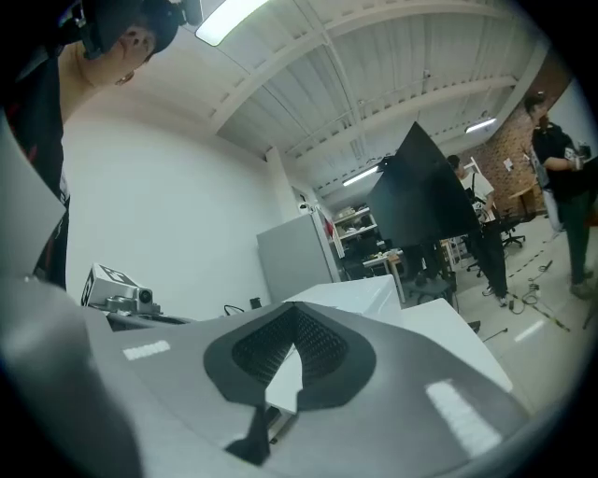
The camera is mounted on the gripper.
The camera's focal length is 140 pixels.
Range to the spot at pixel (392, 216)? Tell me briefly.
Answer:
Somewhere near 1.26 metres.
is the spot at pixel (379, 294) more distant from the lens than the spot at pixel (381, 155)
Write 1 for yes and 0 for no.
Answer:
0
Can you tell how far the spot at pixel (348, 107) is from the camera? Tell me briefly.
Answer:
Approximately 1.56 metres.
